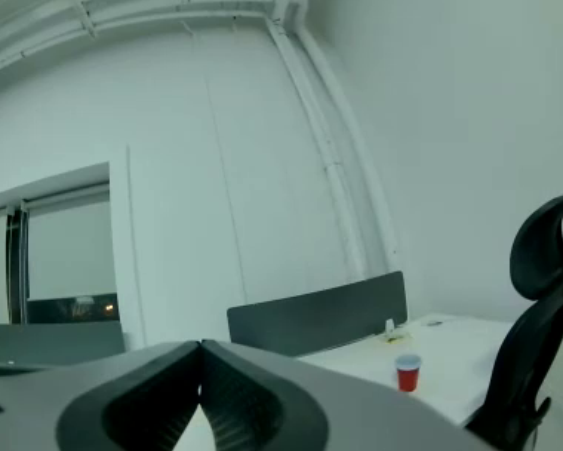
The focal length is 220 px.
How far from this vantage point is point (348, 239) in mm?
1085

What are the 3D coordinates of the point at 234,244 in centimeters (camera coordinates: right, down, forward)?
(-20.4, 8.3, 98.5)

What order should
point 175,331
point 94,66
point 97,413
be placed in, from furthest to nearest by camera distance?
1. point 94,66
2. point 175,331
3. point 97,413

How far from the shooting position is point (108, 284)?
2.934 feet

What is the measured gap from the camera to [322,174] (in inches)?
47.37

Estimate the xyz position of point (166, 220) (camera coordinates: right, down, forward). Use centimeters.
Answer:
(-51.0, -2.7, 91.5)

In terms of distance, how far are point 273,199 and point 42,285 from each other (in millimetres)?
1399

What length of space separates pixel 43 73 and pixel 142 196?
4.729 ft

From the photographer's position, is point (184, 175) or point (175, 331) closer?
point (175, 331)

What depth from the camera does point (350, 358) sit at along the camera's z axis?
0.806 m

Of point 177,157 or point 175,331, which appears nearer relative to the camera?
point 175,331

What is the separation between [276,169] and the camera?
3.708ft

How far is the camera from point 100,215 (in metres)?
0.954

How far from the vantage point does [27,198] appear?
2.564ft

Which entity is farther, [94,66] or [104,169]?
[94,66]

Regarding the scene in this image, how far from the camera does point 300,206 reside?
44.11 inches

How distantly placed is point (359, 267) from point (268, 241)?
1.410ft

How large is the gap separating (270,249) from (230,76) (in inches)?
41.51

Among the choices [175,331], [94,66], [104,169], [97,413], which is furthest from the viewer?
[94,66]

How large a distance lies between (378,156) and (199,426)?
55.45 inches

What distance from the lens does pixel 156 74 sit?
1078 mm

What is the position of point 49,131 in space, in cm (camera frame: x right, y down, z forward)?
(-130.7, -60.5, 80.3)

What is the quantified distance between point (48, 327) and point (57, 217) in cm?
67.6
